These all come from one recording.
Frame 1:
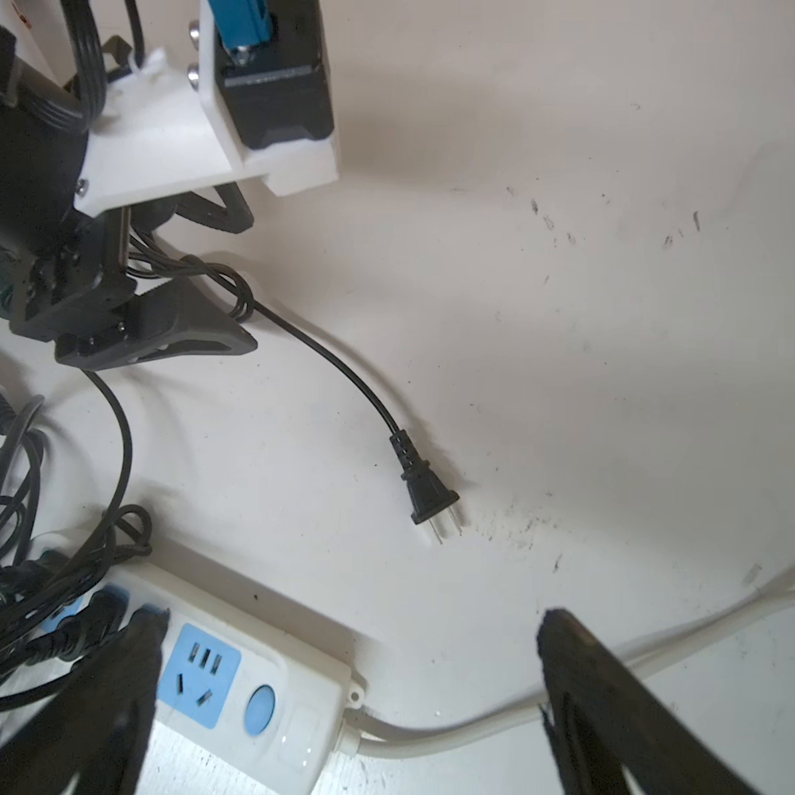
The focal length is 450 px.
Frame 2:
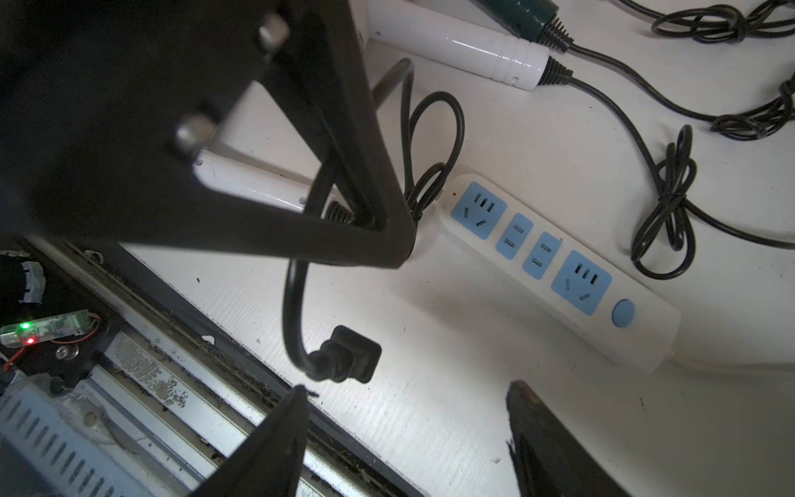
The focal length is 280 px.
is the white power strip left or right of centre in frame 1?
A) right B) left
B
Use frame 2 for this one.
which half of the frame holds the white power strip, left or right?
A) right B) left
A
